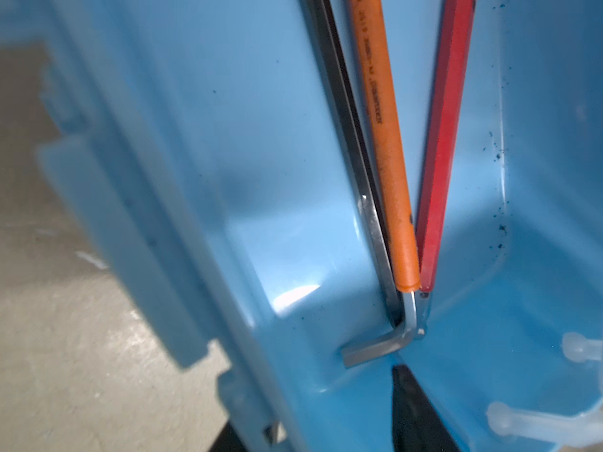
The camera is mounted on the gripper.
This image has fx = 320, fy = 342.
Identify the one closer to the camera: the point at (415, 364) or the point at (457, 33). The point at (457, 33).
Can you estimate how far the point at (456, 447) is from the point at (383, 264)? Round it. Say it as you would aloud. Eight centimetres.
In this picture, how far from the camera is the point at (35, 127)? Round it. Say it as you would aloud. Nine centimetres.
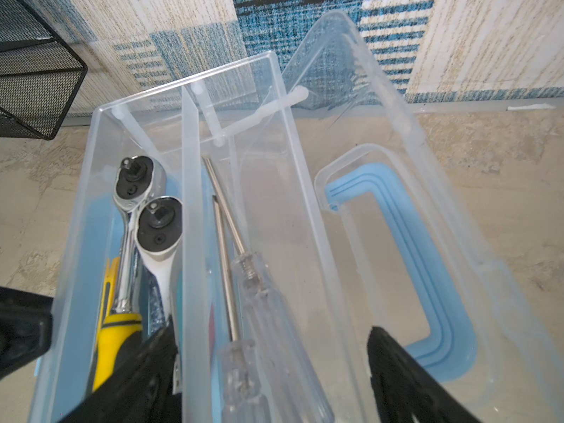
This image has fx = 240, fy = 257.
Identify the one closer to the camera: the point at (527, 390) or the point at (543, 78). The point at (527, 390).
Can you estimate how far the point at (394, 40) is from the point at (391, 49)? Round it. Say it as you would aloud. One centimetre.
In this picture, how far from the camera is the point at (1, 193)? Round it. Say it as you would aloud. Thirty-nine centimetres.
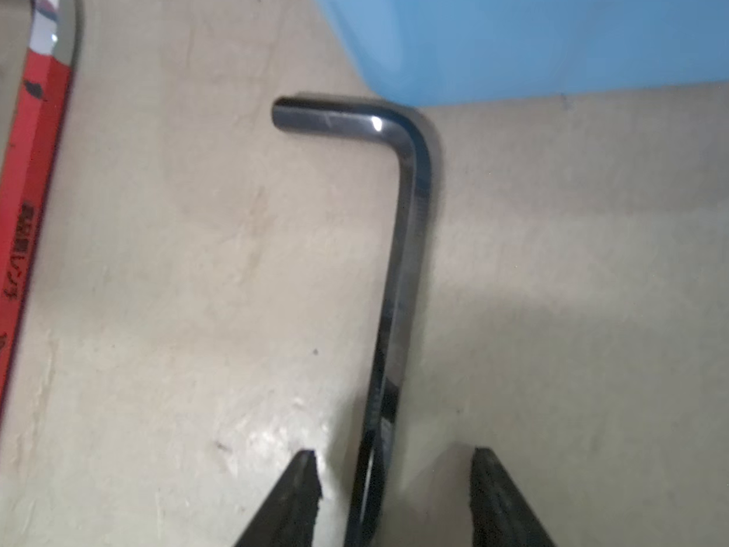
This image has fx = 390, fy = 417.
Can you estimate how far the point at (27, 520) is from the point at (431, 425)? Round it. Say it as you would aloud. Thirteen centimetres.
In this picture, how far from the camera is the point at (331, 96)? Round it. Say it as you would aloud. Eleven centimetres.
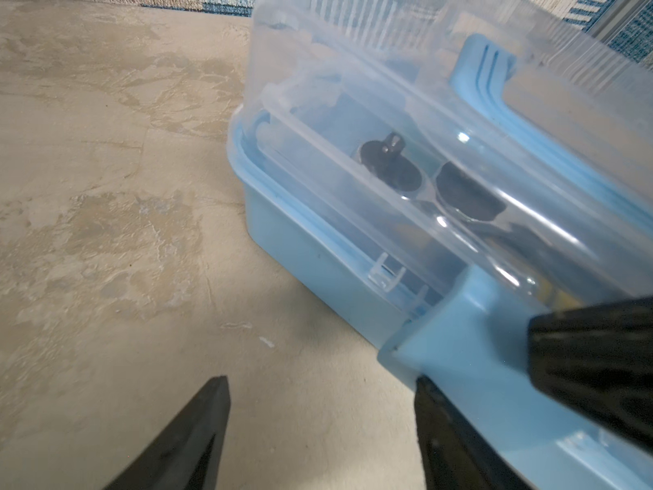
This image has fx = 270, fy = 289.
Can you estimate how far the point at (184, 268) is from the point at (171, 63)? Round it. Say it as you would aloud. Nineteen centimetres.
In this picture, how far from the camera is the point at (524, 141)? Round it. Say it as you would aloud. Eight centimetres.
